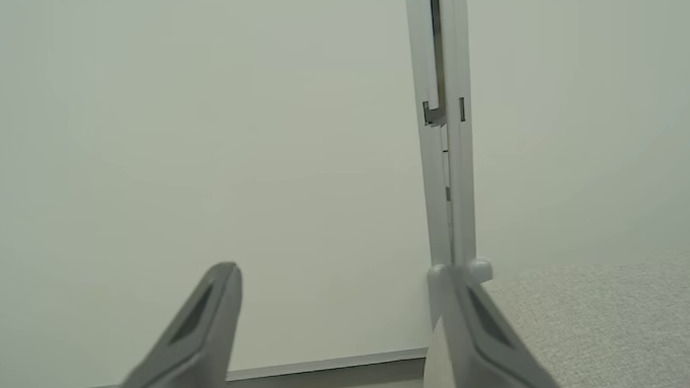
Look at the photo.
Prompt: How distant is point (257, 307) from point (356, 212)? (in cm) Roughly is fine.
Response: They're about 24 cm apart.

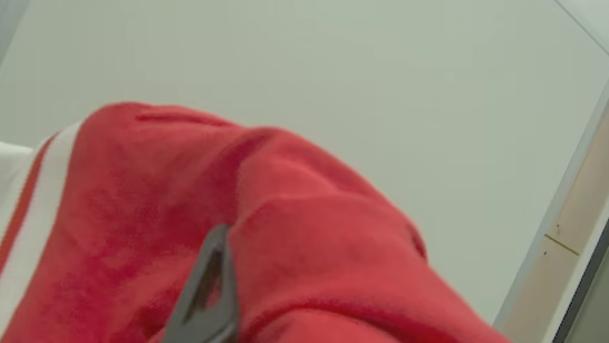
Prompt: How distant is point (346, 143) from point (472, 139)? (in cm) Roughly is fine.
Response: They're about 27 cm apart.

